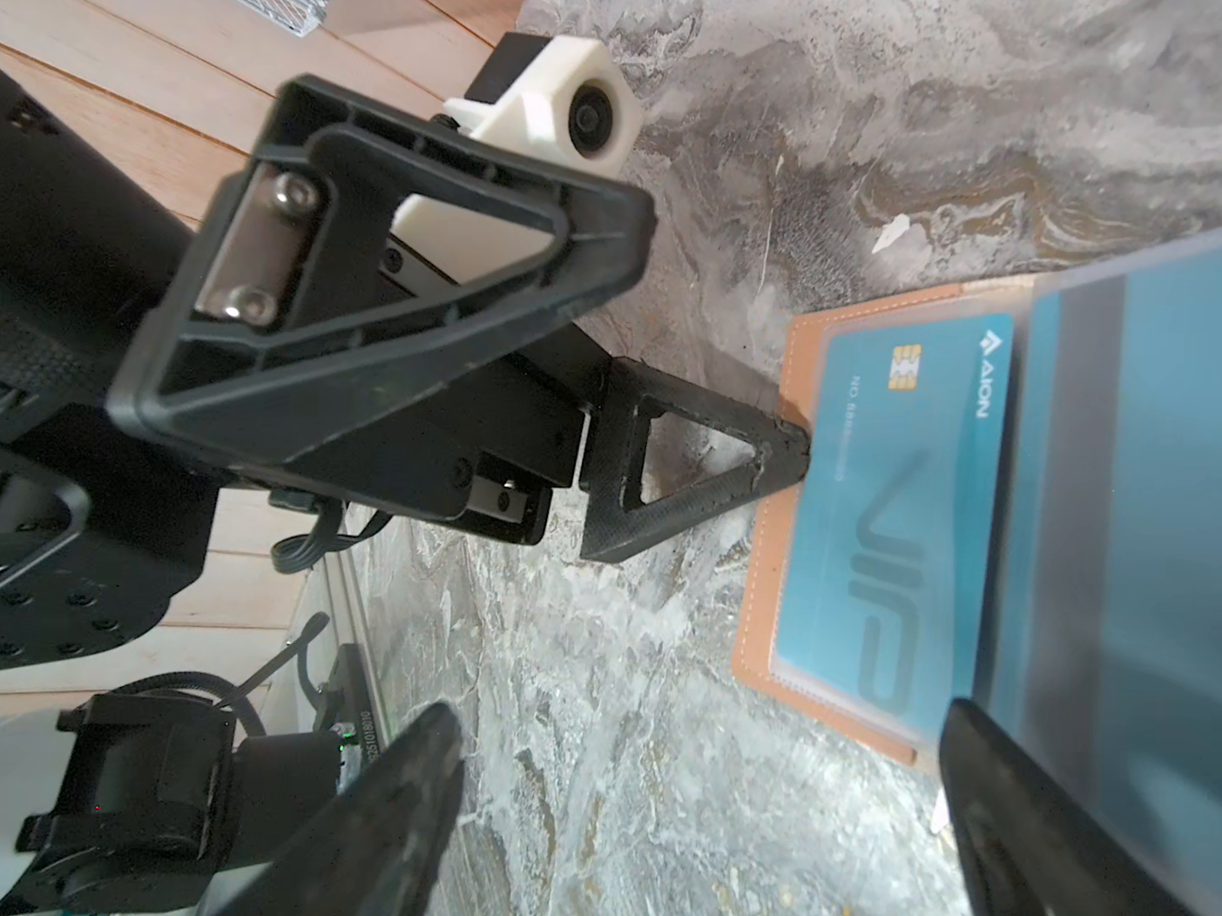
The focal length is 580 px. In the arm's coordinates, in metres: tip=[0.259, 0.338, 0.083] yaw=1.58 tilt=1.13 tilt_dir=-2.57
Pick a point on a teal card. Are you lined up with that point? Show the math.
Teal card: pixel (885, 586)
Spot straight below the gripper: (878, 714)
Error right in the image ≈ 0.005 m
Error up in the image ≈ 0.025 m
Image right, in the arm's axes = (cos(yaw), sin(yaw)) = (cos(1.58), sin(1.58)) = (-0.009, 1.000)
Image up, in the arm's axes = (-sin(yaw), cos(yaw)) = (-1.000, -0.009)
Move = error right × image right + error up × image up = 0.005 × (-0.009, 1.000) + 0.025 × (-1.000, -0.009) = (-0.025, 0.005) m
Goal = tip + move = (0.259, 0.338) + (-0.025, 0.005) = (0.234, 0.343) m
Length of the move = √((-0.025)² + 0.005²) = 0.025 m
Lined up (within 0.02 m)? 0.025 ≥ 0.02, so no
